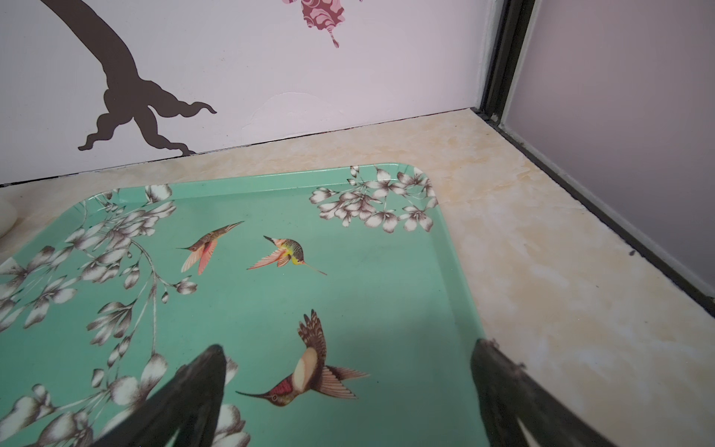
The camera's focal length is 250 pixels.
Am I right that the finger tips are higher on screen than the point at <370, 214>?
no
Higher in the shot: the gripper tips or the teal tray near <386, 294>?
the teal tray near <386, 294>
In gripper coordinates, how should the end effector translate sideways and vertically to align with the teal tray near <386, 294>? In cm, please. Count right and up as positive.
(+3.0, -5.7)
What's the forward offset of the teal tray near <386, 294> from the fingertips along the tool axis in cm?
9.3
